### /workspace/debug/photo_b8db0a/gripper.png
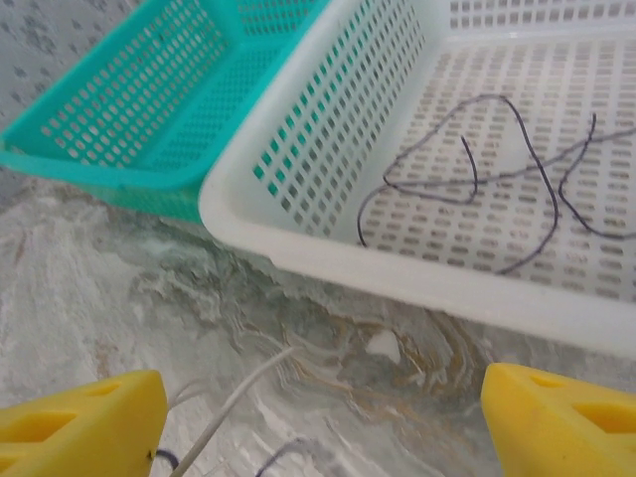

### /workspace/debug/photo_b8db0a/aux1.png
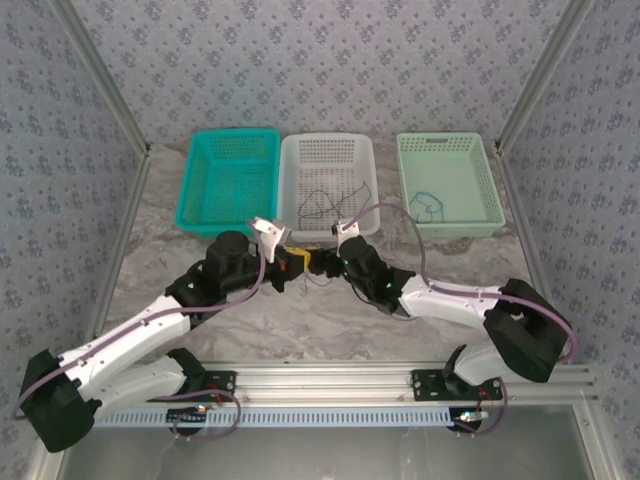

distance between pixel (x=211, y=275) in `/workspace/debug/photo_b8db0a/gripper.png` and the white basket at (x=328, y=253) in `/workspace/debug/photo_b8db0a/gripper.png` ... 18.2 cm
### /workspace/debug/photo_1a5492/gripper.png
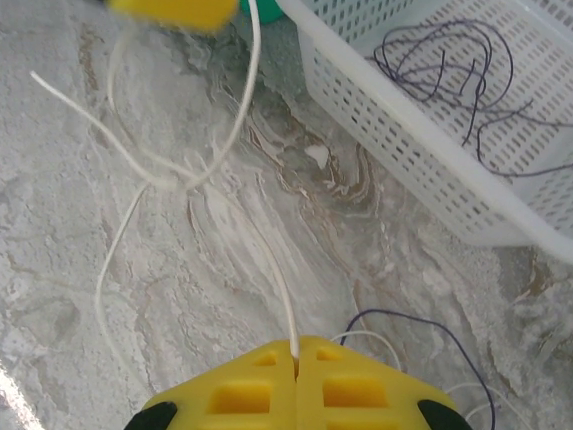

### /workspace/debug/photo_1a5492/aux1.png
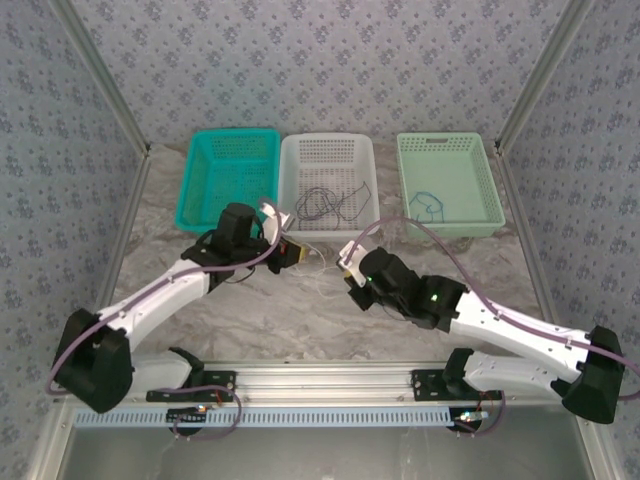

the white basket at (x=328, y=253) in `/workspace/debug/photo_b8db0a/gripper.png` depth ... 15.3 cm
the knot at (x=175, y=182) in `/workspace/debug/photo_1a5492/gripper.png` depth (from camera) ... 29.0 cm
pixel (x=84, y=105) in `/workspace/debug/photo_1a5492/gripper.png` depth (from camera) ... 30.3 cm
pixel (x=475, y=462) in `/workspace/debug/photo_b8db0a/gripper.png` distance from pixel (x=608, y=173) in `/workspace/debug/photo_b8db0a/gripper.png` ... 19.3 cm
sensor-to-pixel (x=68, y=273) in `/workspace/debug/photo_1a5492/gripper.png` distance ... 25.5 cm
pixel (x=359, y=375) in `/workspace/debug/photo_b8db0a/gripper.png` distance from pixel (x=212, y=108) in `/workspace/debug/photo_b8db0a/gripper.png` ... 35.6 cm
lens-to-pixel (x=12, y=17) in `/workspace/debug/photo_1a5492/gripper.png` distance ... 32.3 cm
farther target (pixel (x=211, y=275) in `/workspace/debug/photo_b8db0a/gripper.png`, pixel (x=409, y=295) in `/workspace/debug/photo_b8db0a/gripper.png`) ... pixel (x=211, y=275) in `/workspace/debug/photo_b8db0a/gripper.png`
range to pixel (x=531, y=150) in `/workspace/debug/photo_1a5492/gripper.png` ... 34.2 cm
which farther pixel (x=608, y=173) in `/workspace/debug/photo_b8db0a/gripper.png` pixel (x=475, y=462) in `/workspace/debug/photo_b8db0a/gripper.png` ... pixel (x=608, y=173) in `/workspace/debug/photo_b8db0a/gripper.png`
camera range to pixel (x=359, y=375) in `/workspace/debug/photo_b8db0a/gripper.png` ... 22.8 cm
